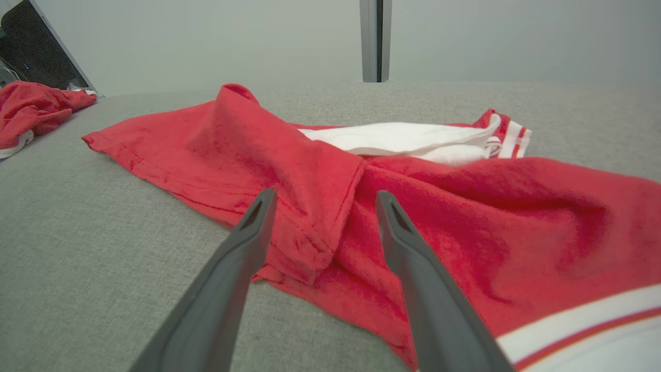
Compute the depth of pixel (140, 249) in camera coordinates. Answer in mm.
174 millimetres
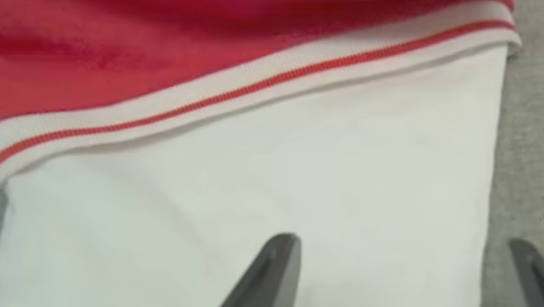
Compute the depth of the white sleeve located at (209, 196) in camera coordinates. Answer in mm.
143 millimetres
